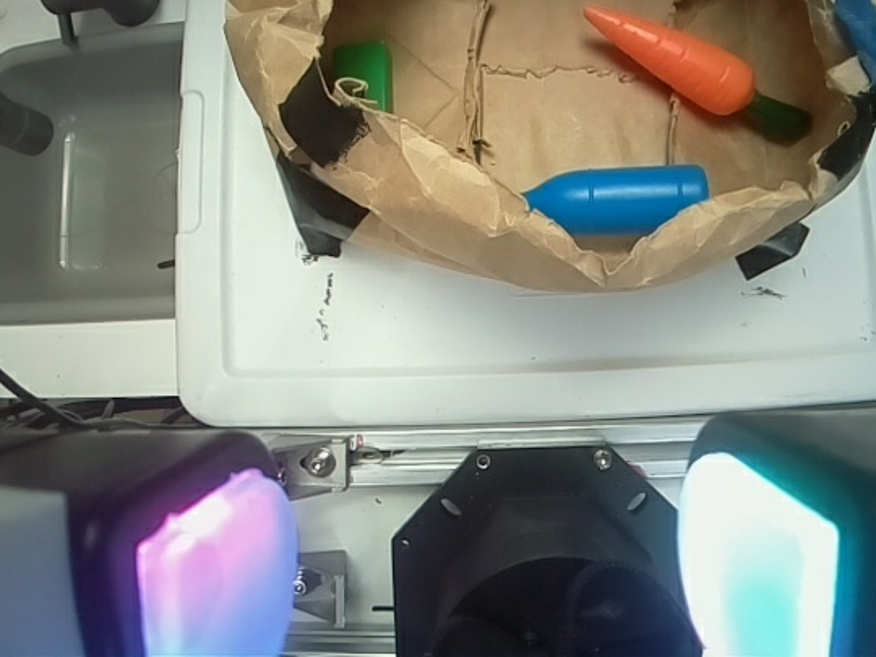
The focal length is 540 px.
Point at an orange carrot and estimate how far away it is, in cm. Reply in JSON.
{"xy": [708, 73], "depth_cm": 26.3}
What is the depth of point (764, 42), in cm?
28.4
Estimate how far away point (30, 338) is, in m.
0.314
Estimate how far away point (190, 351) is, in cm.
29.1
